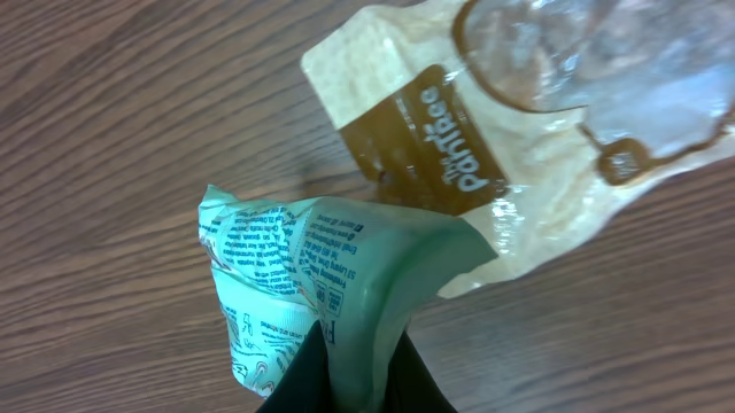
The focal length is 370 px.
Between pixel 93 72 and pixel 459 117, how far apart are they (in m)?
0.217

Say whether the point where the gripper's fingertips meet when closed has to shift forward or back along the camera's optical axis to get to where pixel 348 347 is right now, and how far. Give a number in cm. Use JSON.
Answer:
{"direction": "back", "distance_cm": 2.6}

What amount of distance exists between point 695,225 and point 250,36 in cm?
26.3

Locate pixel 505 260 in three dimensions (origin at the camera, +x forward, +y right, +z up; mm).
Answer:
(203, 77, -31)

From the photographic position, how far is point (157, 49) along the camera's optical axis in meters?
0.216

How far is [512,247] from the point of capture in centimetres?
19.9

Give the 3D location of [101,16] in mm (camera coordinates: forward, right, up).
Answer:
(216, -154, 111)

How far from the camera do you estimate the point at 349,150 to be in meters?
0.206

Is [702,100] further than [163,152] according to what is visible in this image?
No

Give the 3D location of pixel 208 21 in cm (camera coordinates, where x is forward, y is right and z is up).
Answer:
(21.0, -8.8, 10.4)

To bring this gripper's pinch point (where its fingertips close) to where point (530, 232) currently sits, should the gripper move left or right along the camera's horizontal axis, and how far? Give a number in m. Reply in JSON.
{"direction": "right", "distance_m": 0.087}

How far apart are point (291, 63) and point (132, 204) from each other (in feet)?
0.439

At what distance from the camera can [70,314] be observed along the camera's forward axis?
0.252 meters

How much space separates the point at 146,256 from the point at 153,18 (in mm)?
144

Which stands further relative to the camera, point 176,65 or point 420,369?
point 176,65

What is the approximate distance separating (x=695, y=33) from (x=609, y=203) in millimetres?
87

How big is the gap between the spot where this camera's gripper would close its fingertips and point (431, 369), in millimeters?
155

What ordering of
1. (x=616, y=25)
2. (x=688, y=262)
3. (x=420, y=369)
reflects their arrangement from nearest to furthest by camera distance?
1. (x=420, y=369)
2. (x=616, y=25)
3. (x=688, y=262)

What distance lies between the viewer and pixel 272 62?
0.686ft

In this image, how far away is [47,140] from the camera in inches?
9.18

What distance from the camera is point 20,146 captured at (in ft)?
0.774

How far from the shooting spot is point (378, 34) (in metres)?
0.178

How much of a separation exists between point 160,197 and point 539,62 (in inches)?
8.94

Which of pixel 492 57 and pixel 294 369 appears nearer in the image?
pixel 294 369

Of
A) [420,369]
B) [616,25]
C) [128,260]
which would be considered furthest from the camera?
[128,260]

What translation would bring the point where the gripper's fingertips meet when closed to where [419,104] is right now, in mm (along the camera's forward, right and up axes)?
(89, 27, 84)

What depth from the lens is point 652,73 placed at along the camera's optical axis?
7.08 inches
